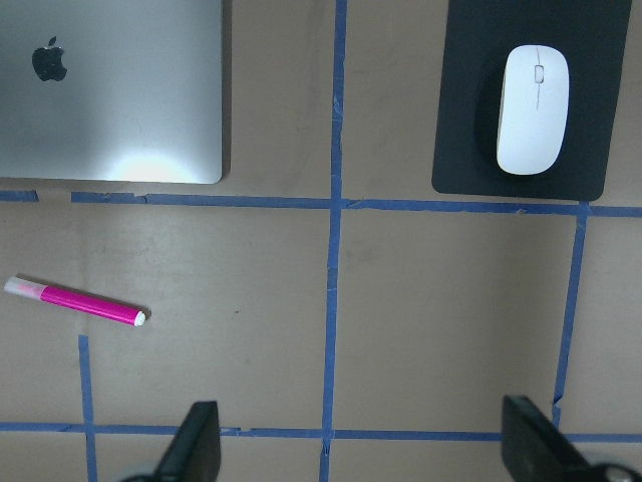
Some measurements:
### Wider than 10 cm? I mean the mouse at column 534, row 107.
no

